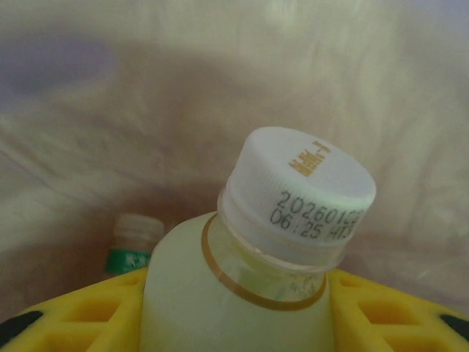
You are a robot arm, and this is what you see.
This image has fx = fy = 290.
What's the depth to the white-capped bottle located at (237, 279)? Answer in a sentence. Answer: The white-capped bottle located at (237, 279) sits about 0.068 m away.
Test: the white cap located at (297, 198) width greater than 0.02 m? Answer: yes
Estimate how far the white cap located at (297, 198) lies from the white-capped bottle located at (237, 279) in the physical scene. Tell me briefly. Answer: Roughly 0.024 m in a straight line.
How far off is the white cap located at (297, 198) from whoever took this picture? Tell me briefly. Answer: Maybe 0.060 m.
